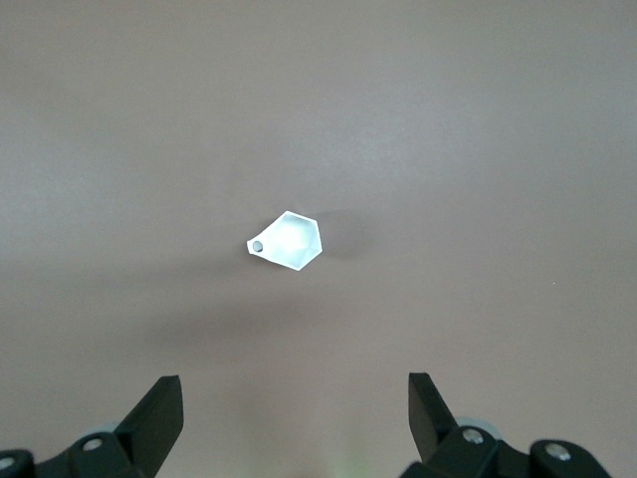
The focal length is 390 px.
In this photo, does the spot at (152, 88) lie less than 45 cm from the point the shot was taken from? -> no
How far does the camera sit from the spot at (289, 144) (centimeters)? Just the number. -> 63.6
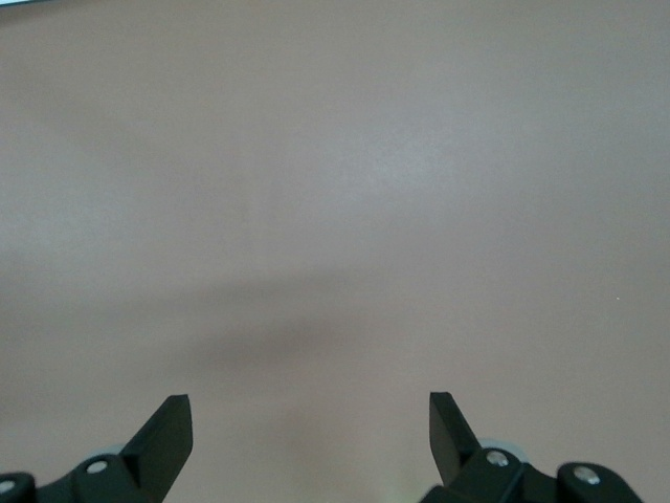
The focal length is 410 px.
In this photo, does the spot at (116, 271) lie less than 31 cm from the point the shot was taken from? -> no
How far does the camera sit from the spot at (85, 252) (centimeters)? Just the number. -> 67.1
